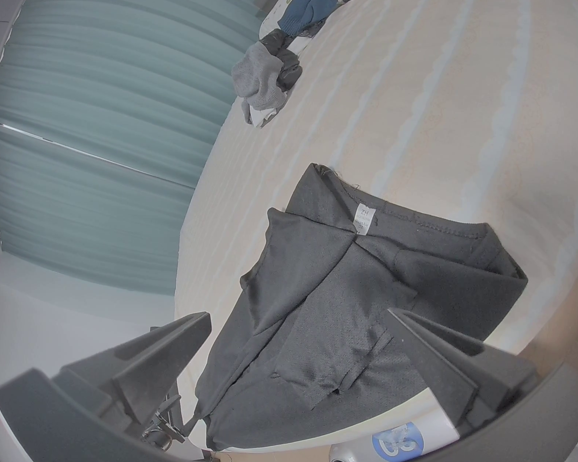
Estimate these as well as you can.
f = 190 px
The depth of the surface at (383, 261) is 13.4 centimeters.
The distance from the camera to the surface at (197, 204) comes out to 101.6 centimeters.
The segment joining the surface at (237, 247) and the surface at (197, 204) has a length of 78.1 centimeters.
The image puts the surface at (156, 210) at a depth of 157.5 centimeters.
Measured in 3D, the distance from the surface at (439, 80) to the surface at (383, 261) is 17.5 centimeters.
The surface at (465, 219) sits 9.7 centimeters from the camera.
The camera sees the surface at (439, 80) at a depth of 11.4 centimeters.
